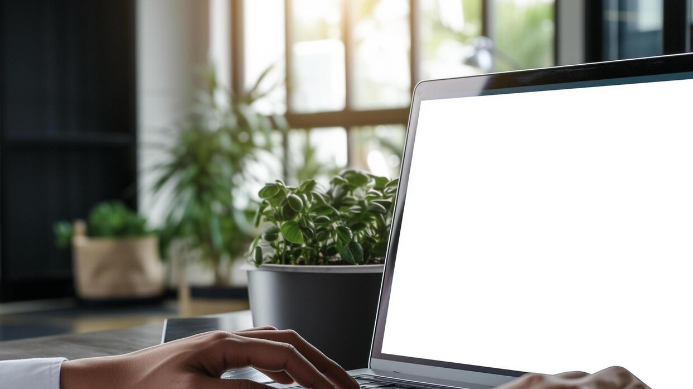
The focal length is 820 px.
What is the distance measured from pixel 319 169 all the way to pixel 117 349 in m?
3.56

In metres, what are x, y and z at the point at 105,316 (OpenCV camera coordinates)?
(-1.34, 0.68, 4.56)

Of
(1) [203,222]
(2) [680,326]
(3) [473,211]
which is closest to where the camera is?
(2) [680,326]

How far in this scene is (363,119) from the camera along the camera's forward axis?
4.66 m

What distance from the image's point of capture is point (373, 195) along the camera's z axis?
90cm

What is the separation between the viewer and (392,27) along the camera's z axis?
15.0 ft

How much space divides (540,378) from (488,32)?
385cm

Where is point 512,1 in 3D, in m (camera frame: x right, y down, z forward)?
(0.83, -0.95, 4.08)

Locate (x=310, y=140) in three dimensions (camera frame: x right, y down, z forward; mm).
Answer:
(-215, -326, 4949)

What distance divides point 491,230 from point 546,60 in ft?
10.8

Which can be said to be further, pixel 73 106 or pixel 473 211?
pixel 73 106

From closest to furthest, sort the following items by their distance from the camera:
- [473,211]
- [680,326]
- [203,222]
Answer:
[680,326] → [473,211] → [203,222]

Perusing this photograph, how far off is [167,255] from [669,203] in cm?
454

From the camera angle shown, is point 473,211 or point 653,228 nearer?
point 653,228

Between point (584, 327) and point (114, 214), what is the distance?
445 cm

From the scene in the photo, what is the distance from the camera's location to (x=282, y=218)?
871 mm

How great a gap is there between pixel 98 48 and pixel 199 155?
1.21 m

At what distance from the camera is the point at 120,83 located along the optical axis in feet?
17.6

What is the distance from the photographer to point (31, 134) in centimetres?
498

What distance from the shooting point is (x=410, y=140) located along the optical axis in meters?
0.81

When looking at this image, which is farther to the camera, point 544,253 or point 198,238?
point 198,238

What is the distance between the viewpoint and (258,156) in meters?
4.78

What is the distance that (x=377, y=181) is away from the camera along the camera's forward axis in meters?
0.93
